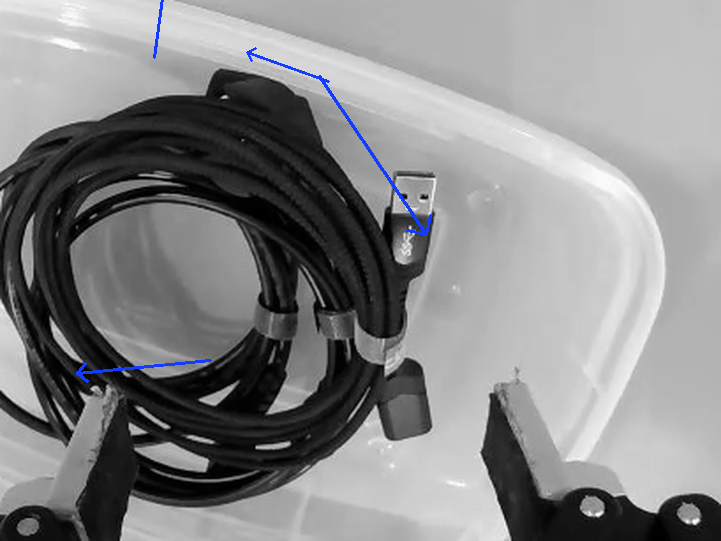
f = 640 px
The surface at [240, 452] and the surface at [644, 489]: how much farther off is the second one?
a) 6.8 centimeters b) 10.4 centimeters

b)

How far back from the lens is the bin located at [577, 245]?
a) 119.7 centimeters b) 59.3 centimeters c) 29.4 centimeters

c)

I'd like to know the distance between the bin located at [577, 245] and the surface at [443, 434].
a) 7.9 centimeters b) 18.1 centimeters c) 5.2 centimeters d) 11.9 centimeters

d)

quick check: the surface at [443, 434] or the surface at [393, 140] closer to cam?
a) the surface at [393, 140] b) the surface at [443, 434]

a)

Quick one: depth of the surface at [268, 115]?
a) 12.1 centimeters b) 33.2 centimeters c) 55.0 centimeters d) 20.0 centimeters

d)

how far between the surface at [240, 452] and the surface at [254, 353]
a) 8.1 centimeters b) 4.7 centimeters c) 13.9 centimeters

b)

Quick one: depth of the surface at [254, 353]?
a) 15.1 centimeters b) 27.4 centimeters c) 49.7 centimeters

b)

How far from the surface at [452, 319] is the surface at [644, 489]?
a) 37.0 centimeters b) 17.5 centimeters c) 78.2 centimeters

b)

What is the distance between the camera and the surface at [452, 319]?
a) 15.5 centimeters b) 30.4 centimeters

b)

